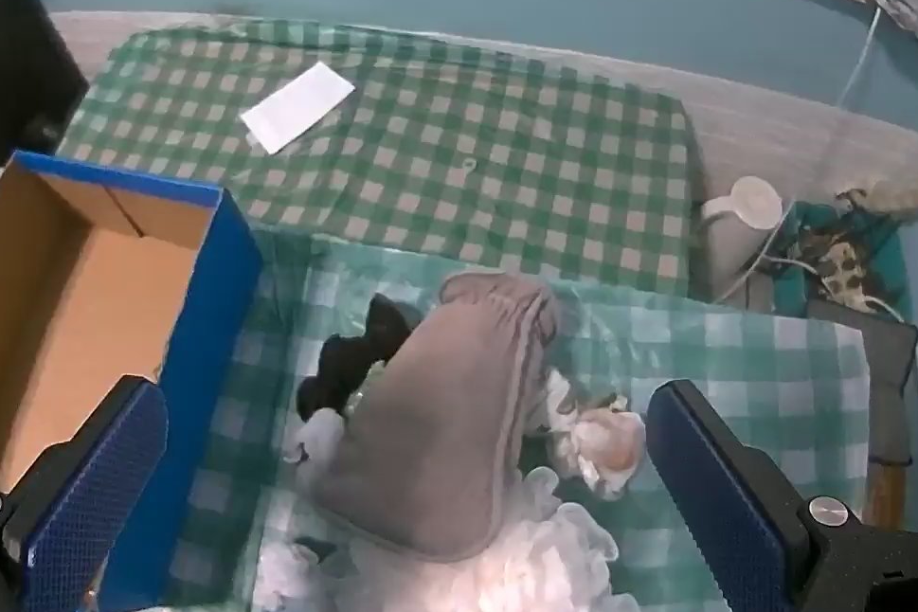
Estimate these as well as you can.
Side to side, the width of the cloth at (417,477) is about 92mm.
Comparing the cloth at (417,477) and the blue box at (90,277), the more distant object is the blue box.
